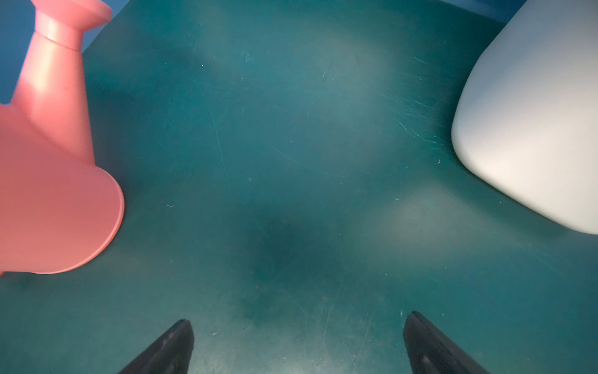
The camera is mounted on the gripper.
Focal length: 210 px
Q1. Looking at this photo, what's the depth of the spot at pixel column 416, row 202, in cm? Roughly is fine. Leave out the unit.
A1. 22

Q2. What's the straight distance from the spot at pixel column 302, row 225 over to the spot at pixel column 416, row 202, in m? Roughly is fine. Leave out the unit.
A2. 0.13

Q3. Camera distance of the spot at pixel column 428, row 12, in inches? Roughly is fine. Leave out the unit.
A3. 12

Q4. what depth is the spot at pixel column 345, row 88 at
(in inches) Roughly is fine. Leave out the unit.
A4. 10

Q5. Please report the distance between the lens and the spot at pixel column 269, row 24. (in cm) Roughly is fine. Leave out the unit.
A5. 27

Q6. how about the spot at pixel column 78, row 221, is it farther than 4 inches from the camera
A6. yes

